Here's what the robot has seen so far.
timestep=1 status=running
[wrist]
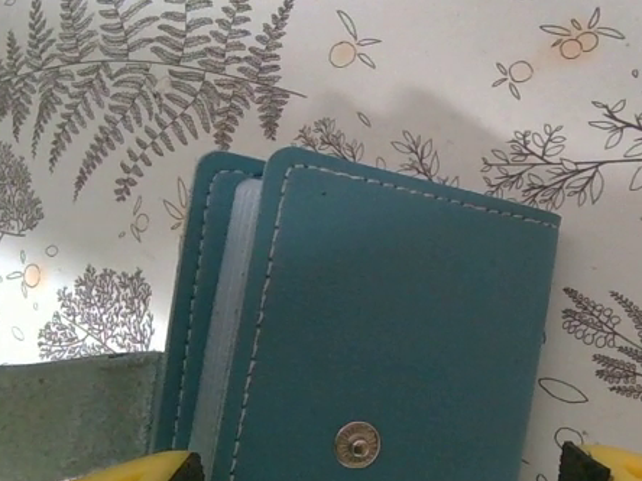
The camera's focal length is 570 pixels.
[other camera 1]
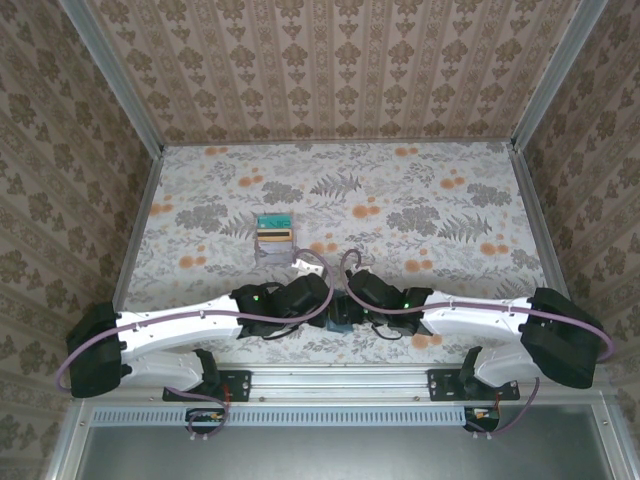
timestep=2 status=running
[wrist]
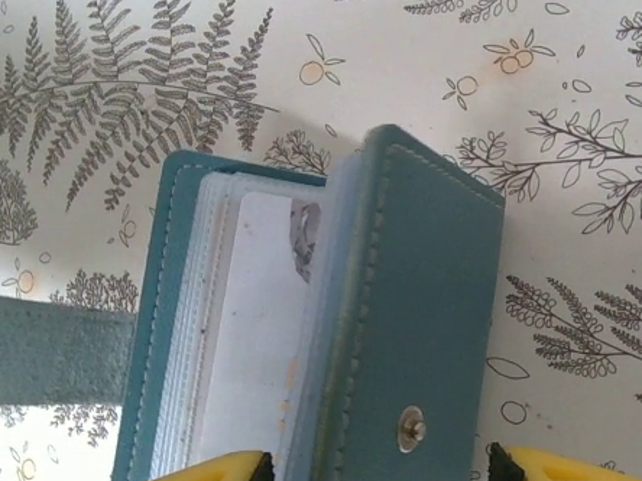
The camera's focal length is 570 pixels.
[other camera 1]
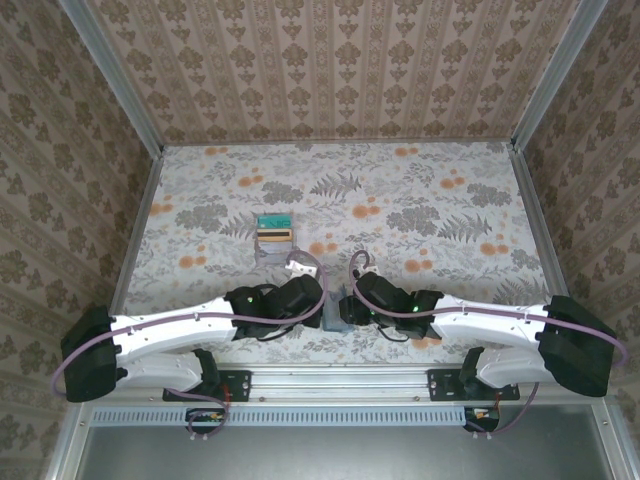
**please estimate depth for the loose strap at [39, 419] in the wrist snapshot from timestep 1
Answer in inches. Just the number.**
3.3

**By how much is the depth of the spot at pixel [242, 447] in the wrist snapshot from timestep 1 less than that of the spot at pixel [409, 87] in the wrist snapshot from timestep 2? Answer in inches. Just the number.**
2.6

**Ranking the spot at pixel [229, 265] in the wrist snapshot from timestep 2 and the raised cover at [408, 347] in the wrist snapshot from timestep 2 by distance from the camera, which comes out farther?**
spot at pixel [229, 265] in the wrist snapshot from timestep 2

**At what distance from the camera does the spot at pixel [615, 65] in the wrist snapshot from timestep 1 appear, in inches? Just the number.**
5.0

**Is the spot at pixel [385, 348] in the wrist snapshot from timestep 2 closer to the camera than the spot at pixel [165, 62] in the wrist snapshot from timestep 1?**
yes

